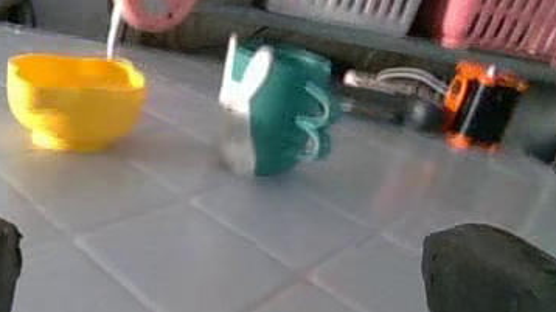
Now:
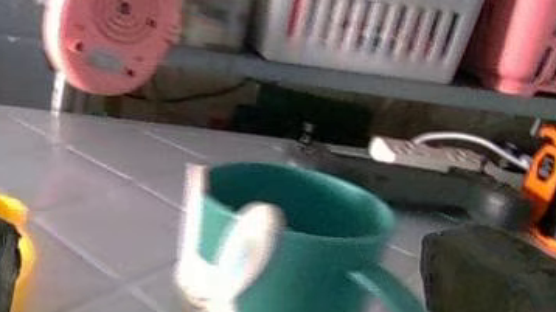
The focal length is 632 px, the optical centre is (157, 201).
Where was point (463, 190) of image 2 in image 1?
[401, 104]
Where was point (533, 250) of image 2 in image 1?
on the gripper
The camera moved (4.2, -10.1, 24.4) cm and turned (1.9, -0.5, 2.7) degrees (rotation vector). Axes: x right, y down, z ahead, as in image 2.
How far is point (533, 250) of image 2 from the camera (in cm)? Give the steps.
In image 1: it moves with the camera, so can't triangulate
Depth by eye: about 8.2 cm
